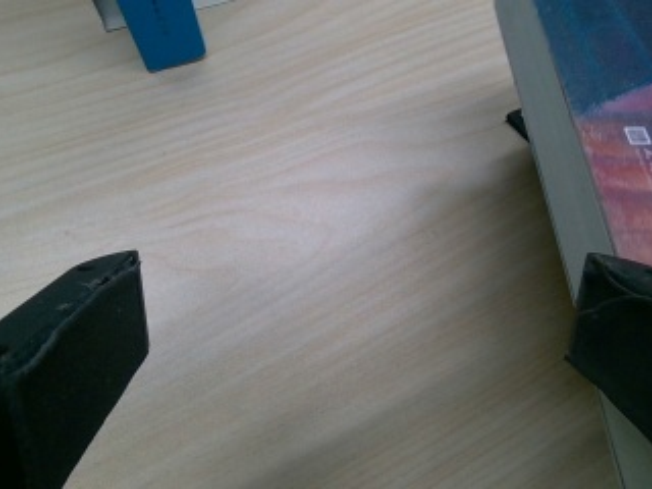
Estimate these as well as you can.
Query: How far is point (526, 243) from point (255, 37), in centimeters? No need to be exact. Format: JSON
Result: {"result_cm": 16}
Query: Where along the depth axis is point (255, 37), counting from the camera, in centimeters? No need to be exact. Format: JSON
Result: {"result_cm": 21}
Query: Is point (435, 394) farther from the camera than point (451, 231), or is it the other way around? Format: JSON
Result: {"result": "point (451, 231)"}
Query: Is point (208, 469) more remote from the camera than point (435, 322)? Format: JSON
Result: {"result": false}
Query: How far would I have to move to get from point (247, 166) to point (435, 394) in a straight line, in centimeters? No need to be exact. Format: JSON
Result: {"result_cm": 11}
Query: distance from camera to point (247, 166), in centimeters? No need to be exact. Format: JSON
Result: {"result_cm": 18}
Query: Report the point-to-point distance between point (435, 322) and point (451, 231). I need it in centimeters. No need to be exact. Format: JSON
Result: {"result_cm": 4}
